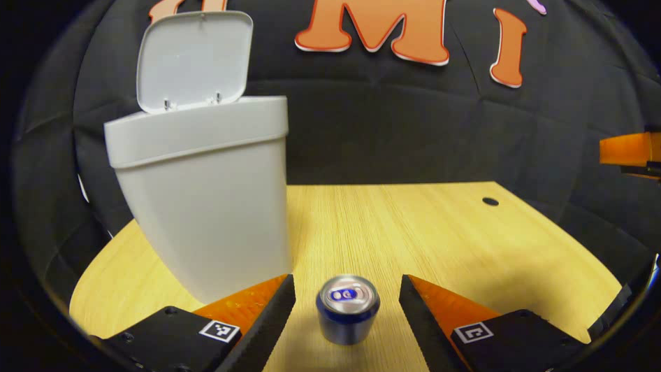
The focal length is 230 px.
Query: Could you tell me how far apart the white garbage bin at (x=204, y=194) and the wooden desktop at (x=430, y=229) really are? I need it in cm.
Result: Straight line: 43.4 cm.
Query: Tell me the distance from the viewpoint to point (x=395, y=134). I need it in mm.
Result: Close to 516 mm.
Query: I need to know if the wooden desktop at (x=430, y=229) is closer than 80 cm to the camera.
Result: Yes
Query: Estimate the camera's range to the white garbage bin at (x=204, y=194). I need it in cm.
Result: The white garbage bin at (x=204, y=194) sits about 21.1 cm away.
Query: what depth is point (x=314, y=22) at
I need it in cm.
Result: Close to 36.1 cm.
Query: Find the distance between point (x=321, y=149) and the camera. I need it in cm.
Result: Looks like 53.7 cm.
